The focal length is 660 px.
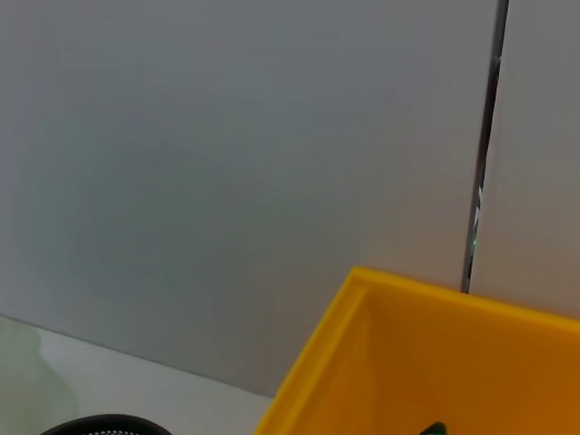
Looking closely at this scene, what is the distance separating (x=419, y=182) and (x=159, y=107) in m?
0.134

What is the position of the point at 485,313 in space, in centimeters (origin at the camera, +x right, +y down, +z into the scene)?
(9.5, 4.7, 32.7)

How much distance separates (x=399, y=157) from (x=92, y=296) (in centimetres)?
24.0

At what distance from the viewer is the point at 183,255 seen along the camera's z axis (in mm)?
386

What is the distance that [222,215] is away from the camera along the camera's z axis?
0.356m

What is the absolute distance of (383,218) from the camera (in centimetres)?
32.9

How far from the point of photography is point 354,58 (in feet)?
0.954

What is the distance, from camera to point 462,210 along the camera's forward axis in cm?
31.3

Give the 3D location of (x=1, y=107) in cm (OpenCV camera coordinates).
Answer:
(-16.4, -6.2, 37.9)

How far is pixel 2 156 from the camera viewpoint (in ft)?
1.318

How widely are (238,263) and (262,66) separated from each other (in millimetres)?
117

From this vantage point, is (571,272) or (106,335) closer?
(571,272)

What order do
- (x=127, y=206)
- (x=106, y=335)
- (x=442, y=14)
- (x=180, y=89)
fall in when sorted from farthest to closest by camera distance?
(x=106, y=335) → (x=127, y=206) → (x=180, y=89) → (x=442, y=14)

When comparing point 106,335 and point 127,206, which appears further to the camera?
point 106,335

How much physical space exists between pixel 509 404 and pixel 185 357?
20.3 centimetres

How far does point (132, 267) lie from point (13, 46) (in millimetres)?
143

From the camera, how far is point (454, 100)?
0.285 metres

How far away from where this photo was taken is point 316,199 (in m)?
0.337

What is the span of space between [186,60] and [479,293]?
0.183 m

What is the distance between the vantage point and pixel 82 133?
0.363 meters

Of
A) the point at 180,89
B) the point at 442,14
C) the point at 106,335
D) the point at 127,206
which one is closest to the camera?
the point at 442,14

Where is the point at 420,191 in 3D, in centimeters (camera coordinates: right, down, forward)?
(6.2, -1.2, 31.4)

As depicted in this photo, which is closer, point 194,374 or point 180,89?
point 180,89
